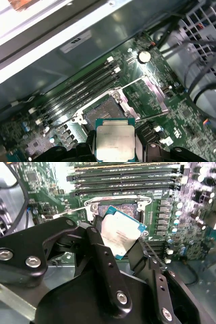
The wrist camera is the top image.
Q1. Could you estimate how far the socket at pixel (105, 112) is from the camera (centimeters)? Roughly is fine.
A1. 22 cm

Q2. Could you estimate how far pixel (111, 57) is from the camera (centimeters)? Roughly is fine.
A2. 21 cm

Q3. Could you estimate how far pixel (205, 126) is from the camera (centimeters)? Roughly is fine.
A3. 23 cm

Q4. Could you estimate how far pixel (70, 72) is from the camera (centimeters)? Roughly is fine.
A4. 21 cm

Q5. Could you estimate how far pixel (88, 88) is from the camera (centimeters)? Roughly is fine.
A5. 23 cm

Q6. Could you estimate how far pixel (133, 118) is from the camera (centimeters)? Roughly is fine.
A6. 16 cm

